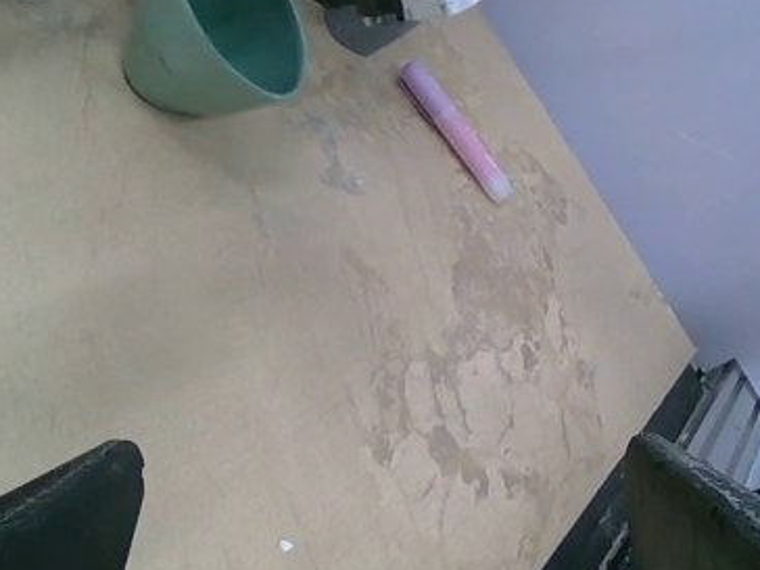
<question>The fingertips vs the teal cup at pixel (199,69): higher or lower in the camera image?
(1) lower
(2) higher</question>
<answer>1</answer>
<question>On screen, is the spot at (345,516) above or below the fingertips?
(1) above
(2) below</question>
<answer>2</answer>
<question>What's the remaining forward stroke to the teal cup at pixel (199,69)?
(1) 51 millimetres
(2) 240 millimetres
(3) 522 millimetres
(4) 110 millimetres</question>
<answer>2</answer>
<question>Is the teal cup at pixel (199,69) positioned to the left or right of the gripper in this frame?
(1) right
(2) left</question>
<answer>2</answer>
